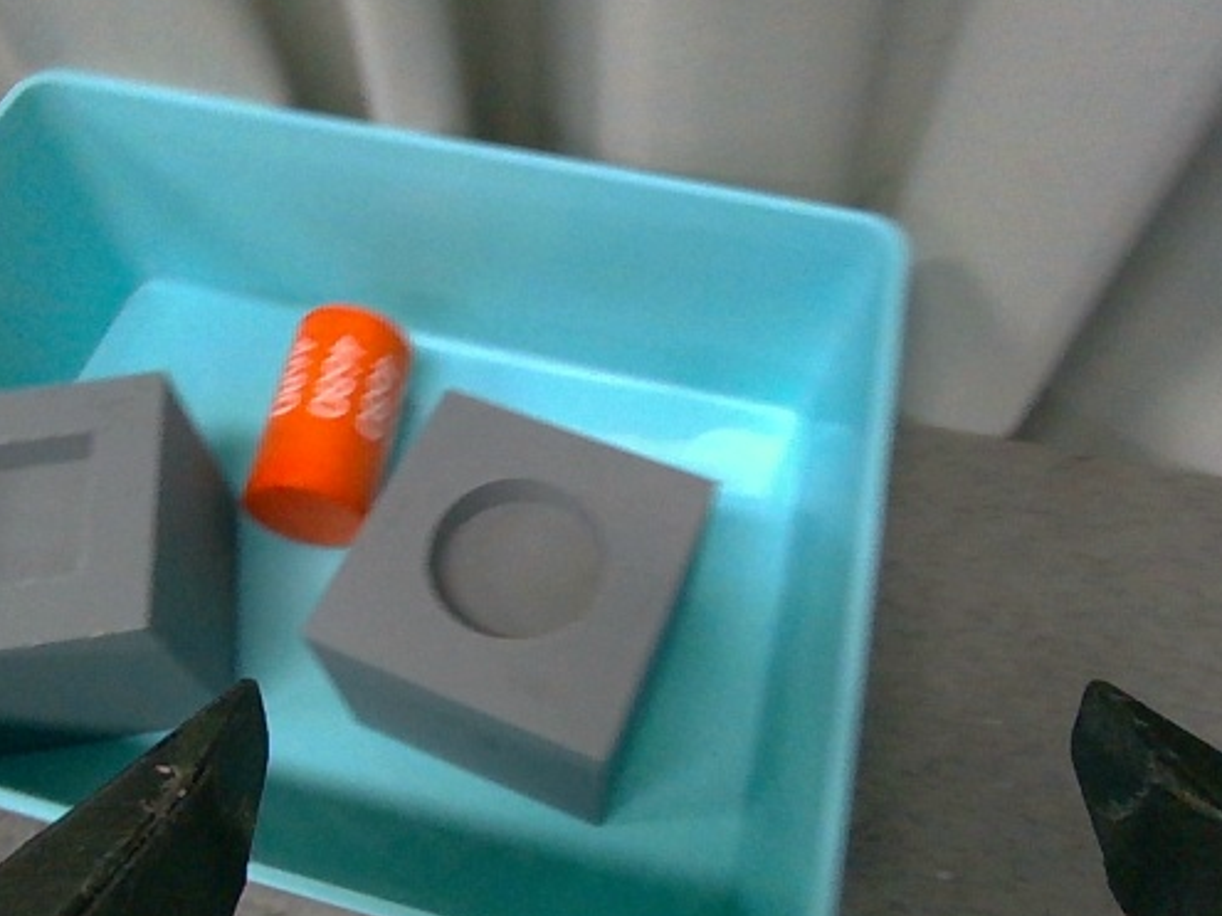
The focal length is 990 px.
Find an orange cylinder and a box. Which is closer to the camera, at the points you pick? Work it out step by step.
Orange cylinder: at (329, 435), depth ~ 33.9 cm
Box: at (119, 228), depth ~ 40.4 cm
Depths: 33.9 < 40.4
Answer: orange cylinder
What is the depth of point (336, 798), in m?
0.319
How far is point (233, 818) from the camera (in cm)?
9.0
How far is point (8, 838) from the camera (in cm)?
31.5
